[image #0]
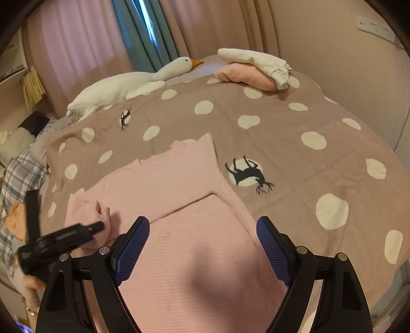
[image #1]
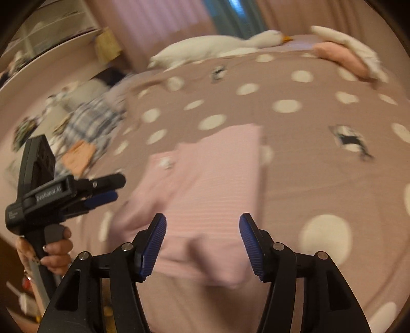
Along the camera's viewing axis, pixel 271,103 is 35.7 cm out.
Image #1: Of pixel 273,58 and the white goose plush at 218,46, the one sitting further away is the white goose plush at 218,46.
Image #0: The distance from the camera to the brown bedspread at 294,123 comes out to 36.9 cm.
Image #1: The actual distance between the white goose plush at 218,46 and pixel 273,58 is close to 32.0 cm.
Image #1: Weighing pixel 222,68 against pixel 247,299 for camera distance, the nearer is pixel 247,299.
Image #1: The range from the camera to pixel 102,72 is 108.7 cm.
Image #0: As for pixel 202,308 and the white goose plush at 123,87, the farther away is the white goose plush at 123,87.
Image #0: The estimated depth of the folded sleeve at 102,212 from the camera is 28.4 cm.
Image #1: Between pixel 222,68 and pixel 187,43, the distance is 31.0 cm.
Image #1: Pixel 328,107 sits 26.2 cm from the camera.
